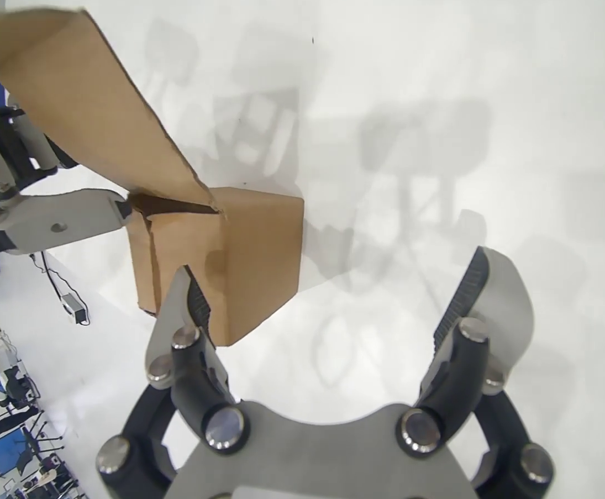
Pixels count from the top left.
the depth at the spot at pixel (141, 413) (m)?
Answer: 0.077 m.
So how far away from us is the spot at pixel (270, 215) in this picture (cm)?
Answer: 16.3 cm.
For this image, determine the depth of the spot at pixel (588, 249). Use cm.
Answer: 11.8 cm.
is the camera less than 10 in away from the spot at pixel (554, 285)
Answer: Yes.
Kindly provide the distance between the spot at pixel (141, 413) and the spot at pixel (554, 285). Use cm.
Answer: 19.3 cm.
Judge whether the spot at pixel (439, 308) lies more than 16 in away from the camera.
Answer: No.
